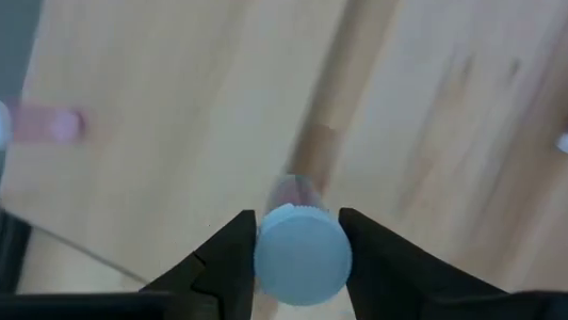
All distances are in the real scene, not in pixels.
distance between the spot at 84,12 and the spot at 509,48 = 27.3 cm
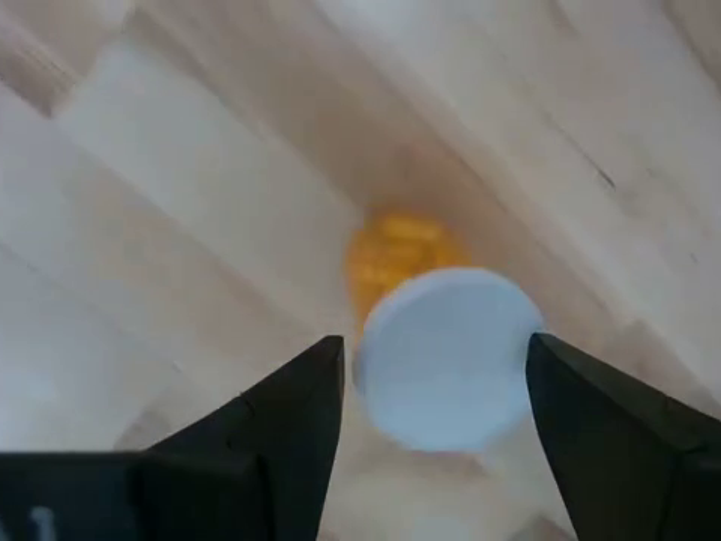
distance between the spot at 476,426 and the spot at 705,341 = 12.5 cm
